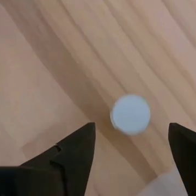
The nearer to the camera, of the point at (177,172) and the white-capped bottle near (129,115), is the white-capped bottle near (129,115).
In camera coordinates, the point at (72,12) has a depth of 7 inches.
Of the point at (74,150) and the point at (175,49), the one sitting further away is the point at (175,49).
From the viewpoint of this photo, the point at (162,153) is 7 inches away.
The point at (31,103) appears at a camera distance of 7 inches.
